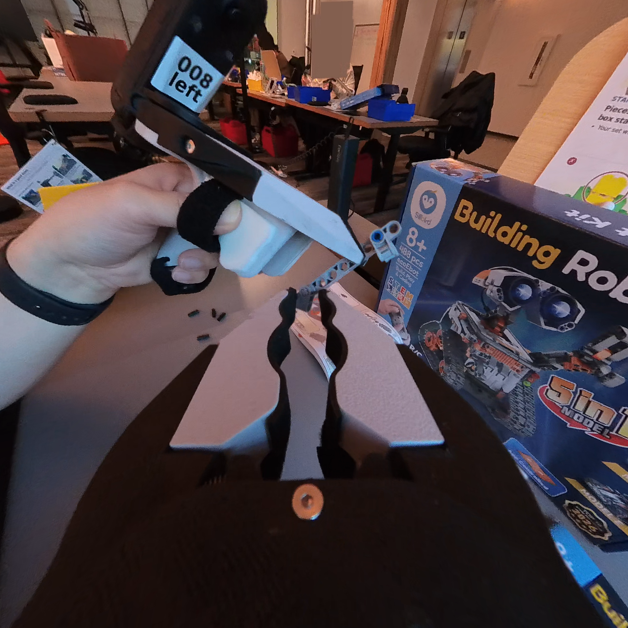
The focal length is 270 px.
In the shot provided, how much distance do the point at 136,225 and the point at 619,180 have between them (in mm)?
383

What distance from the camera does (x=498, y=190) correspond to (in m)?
0.23

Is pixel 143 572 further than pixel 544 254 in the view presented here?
No

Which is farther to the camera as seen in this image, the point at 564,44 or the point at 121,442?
the point at 564,44

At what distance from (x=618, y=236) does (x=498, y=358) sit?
127 millimetres

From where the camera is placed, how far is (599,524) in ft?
0.73

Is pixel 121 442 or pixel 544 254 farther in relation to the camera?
pixel 544 254

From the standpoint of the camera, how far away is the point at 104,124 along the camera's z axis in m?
1.19

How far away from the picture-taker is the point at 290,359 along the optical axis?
36.0cm

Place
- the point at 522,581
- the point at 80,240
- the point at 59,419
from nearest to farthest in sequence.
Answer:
the point at 522,581
the point at 80,240
the point at 59,419

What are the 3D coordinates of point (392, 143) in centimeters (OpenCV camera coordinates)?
(61.9, -134.9, 212.6)

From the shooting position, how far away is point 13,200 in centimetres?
204.4

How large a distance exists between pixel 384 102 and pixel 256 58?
327.2 centimetres

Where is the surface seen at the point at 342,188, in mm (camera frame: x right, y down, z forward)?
(64, -289, 617)

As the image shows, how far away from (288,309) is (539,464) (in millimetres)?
297

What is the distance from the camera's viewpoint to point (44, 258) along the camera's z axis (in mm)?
159

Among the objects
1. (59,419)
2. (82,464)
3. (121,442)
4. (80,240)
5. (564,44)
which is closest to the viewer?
(121,442)

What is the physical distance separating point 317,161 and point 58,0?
218.92 inches

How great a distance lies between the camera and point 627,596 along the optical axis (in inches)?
8.42

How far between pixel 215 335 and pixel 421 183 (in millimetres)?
319

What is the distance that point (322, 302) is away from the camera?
0.450ft

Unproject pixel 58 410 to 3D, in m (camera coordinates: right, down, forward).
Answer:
(-0.279, 0.104, 0.291)

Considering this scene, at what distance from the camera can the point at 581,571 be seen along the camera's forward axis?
0.716 feet
